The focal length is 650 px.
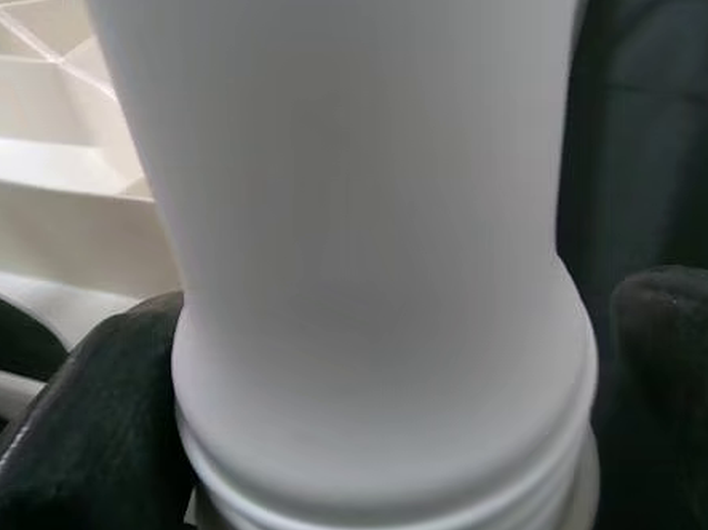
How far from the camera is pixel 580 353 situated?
0.072 meters

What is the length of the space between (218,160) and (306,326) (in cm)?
1.7

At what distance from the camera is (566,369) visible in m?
0.069

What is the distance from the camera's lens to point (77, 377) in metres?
0.066

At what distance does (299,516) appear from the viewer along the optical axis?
6.3 centimetres

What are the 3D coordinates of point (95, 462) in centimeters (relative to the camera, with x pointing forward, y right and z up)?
(5.9, -2.3, -1.8)

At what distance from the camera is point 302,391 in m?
0.061

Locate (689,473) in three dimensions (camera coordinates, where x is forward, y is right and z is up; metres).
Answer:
(0.071, 0.037, -0.023)

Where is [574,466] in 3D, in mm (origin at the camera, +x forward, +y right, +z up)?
(72, 25, -23)

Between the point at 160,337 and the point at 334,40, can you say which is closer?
the point at 334,40

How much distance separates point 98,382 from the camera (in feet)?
0.212

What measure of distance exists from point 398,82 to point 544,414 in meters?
0.036

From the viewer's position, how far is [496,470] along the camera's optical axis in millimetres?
61

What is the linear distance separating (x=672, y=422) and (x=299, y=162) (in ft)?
0.174

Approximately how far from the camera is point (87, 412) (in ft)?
0.203

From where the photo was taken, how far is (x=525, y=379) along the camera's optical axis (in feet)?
0.208

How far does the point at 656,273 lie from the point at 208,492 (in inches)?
2.47

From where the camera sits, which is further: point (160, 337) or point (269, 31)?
point (160, 337)

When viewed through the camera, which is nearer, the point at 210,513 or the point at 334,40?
the point at 334,40

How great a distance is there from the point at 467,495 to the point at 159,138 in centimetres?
4.3
